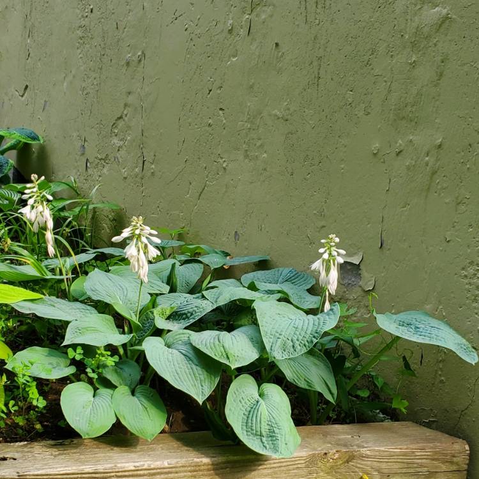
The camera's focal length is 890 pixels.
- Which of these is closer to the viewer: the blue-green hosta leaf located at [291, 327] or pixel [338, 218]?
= blue-green hosta leaf located at [291, 327]
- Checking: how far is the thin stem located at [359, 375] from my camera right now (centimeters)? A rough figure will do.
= 212
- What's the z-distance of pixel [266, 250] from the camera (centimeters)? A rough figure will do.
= 272
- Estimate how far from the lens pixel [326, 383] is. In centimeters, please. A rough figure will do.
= 203
